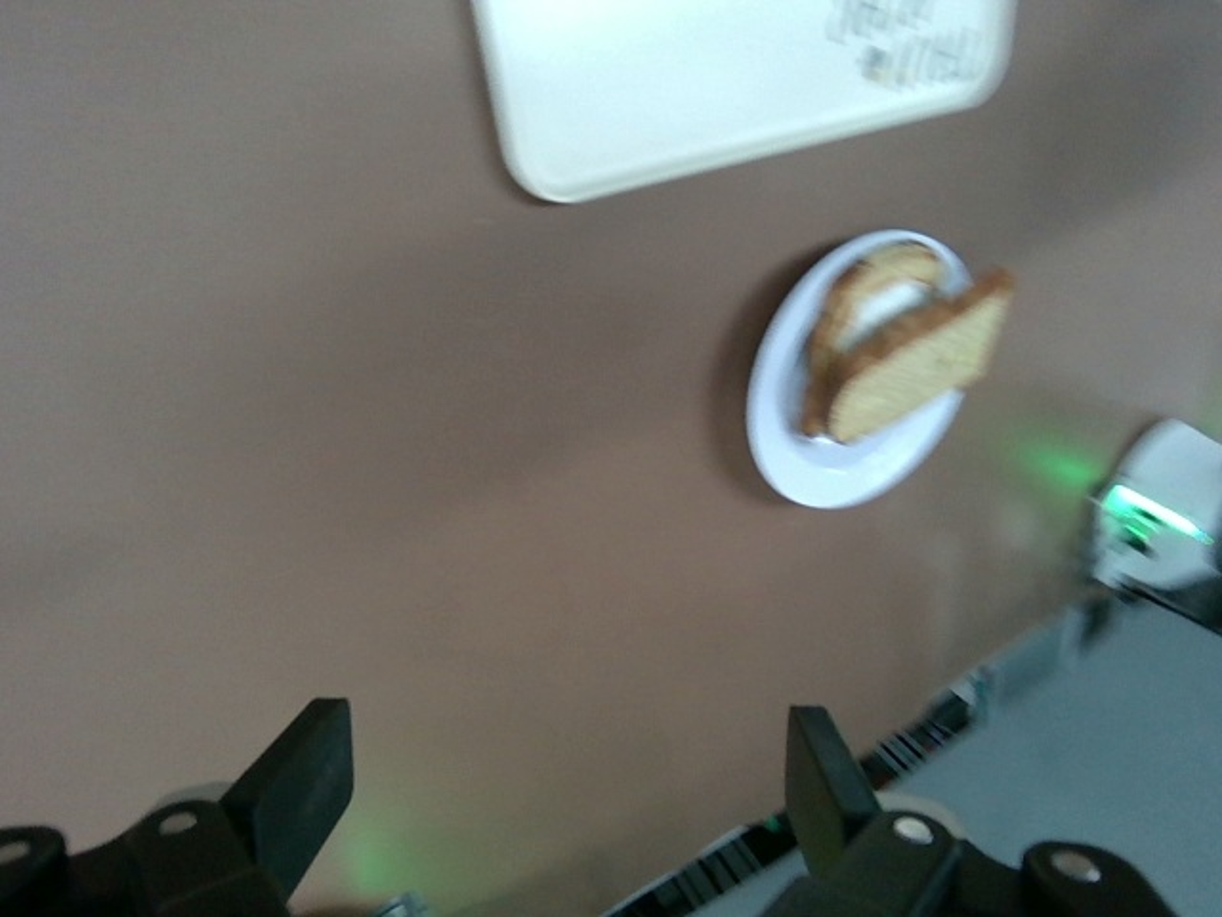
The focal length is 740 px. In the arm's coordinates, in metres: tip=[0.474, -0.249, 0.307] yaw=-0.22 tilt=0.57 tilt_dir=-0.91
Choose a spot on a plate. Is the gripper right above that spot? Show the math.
Plate: at (787, 423)
Going straight down, the gripper lands at: (349, 369)
Offset right in the picture ≈ 0.309 m
Offset up in the picture ≈ -0.088 m
Picture right, in the arm's axes = (cos(yaw), sin(yaw)) = (cos(-0.22), sin(-0.22)) = (0.976, -0.218)
Picture up, in the arm's axes = (-sin(yaw), cos(yaw)) = (0.218, 0.976)
Move = offset right * picture right + offset up * picture up = 0.309 * (0.976, -0.218) + (-0.088) * (0.218, 0.976) = (0.282, -0.153) m
New position = tip + move = (0.474, -0.249) + (0.282, -0.153) = (0.756, -0.402) m
Distance to move = sqrt(0.282^2 + (-0.153)^2) = 0.321 m
Lined up (within 0.02 m)? 0.321 >= 0.02, so no
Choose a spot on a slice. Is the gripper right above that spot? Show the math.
Slice: at (923, 360)
Going straight down, the gripper lands at: (349, 369)
Offset right in the picture ≈ 0.373 m
Offset up in the picture ≈ -0.030 m
Picture right, in the arm's axes = (cos(yaw), sin(yaw)) = (cos(-0.22), sin(-0.22)) = (0.976, -0.218)
Picture up, in the arm's axes = (-sin(yaw), cos(yaw)) = (0.218, 0.976)
Move = offset right * picture right + offset up * picture up = 0.373 * (0.976, -0.218) + (-0.030) * (0.218, 0.976) = (0.358, -0.111) m
New position = tip + move = (0.474, -0.249) + (0.358, -0.111) = (0.832, -0.360) m
Distance to move = sqrt(0.358^2 + (-0.111)^2) = 0.375 m
Lined up (within 0.02 m)? 0.375 >= 0.02, so no
